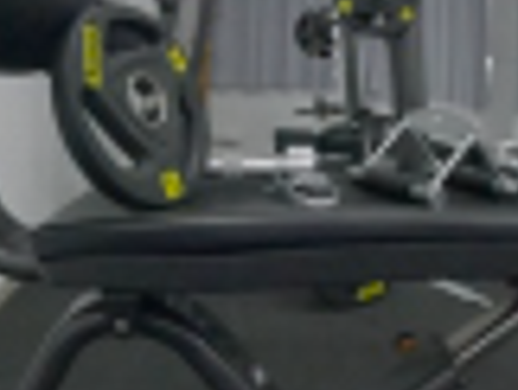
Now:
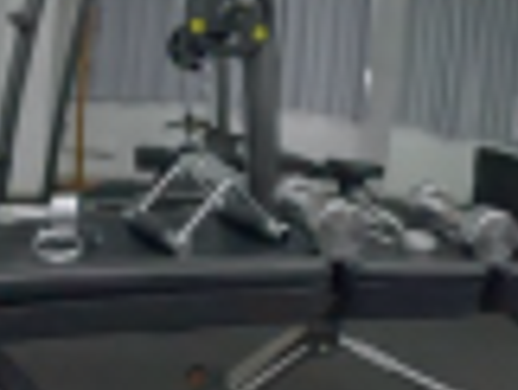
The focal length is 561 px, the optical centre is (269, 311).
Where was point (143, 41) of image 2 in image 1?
[265, 29]
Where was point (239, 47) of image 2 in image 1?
[385, 29]
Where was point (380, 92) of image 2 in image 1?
[501, 79]
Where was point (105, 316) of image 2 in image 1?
[368, 264]
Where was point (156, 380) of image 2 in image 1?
[321, 358]
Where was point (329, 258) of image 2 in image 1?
out of view
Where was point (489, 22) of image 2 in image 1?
out of view
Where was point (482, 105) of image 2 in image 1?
out of view
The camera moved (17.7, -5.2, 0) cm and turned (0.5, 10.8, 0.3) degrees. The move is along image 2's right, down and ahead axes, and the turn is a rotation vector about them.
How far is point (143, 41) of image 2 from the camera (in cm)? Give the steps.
Match in image 1: (265, 29)
Lens distortion: too large to triangulate
Depth by eye ≈ 378.3 cm
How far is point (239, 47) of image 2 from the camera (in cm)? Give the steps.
Match in image 1: (385, 29)
Lens distortion: too large to triangulate
Depth by eye ≈ 185.5 cm
